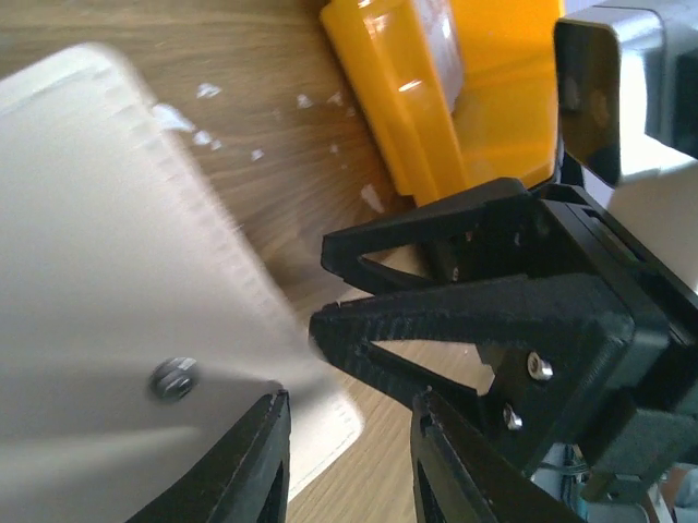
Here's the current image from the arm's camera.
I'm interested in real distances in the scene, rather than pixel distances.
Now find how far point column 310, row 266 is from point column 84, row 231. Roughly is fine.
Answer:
4 inches
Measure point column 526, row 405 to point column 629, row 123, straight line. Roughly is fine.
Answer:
3 inches
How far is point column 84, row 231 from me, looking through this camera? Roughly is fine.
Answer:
4 inches
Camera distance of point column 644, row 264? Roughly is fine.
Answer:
5 inches
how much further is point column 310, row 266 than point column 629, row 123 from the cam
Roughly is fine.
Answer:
3 inches
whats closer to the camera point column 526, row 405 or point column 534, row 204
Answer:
Point column 526, row 405
